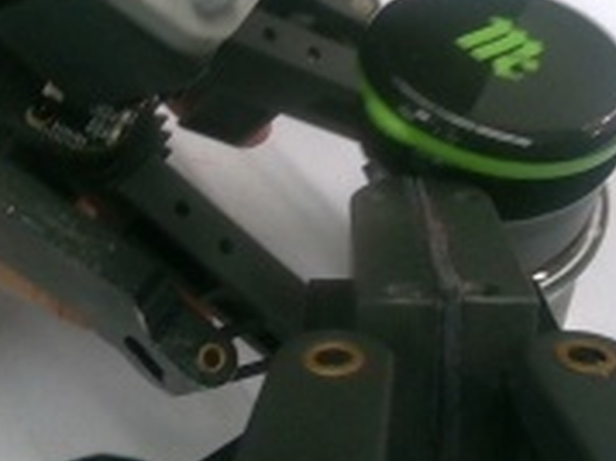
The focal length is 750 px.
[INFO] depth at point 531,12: 110 millimetres
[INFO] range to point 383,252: 80 millimetres
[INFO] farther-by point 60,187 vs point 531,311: 52 millimetres
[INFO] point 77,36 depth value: 98 millimetres
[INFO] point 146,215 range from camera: 128 millimetres
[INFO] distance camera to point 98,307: 127 millimetres
